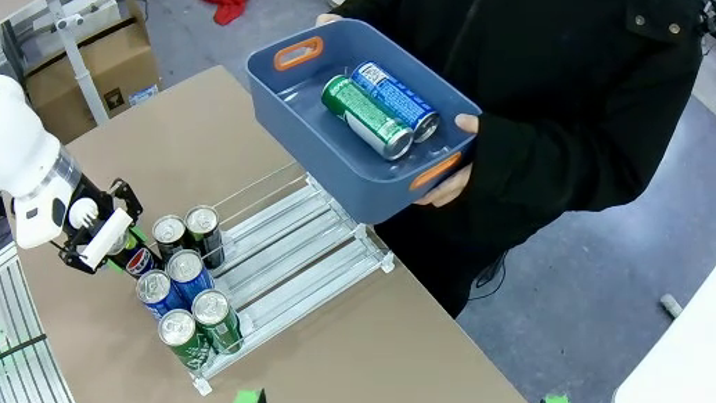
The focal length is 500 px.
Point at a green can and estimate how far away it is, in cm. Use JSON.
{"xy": [389, 137], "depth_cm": 61.2}
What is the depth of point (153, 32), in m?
2.407
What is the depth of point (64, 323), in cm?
73.7
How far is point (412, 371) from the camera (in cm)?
76.4
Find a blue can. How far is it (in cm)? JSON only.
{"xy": [377, 82], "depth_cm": 64.2}
